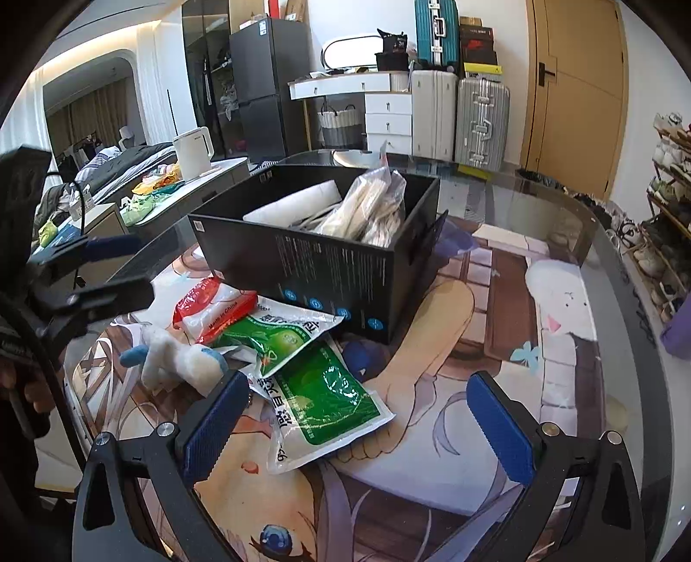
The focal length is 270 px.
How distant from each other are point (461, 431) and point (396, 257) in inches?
4.01

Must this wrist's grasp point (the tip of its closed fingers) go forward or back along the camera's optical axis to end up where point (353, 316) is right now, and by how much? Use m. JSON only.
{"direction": "forward", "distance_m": 0.036}

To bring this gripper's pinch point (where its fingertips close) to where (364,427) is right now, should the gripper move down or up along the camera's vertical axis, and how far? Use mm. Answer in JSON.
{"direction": "down", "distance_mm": 27}

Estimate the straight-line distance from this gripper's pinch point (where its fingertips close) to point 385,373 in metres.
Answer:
0.034

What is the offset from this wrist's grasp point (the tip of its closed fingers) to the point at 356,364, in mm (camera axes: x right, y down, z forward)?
(-2, 4, 34)

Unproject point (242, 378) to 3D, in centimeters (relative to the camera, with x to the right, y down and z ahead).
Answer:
(-4.9, 3.3, 10.0)

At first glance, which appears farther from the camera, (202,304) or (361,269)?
(202,304)

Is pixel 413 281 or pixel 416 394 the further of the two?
pixel 413 281

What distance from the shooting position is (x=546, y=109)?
1.278 m

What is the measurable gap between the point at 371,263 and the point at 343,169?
141 millimetres

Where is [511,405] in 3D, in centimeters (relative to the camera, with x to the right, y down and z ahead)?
(5.5, 3.8, 7.8)

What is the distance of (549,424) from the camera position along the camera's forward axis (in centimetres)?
6.3

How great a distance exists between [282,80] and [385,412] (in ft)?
7.980

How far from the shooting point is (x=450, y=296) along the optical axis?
0.662 ft

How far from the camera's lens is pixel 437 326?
0.181m

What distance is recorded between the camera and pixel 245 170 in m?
1.004

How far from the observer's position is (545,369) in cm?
14.6

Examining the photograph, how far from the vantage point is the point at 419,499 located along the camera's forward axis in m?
0.102

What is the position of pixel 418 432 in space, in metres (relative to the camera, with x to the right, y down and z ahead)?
(0.033, 0.072, 0.130)

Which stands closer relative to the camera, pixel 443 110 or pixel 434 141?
pixel 443 110

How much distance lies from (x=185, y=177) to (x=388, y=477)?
127.2 centimetres

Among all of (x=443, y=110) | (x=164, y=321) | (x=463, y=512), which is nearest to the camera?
(x=463, y=512)

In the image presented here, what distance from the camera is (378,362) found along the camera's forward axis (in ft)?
0.537

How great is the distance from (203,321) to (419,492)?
0.558 ft

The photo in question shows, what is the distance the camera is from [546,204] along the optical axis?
380 mm

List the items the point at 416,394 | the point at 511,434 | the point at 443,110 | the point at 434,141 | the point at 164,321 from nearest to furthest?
the point at 511,434, the point at 416,394, the point at 164,321, the point at 443,110, the point at 434,141

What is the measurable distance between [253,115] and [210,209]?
2406 millimetres
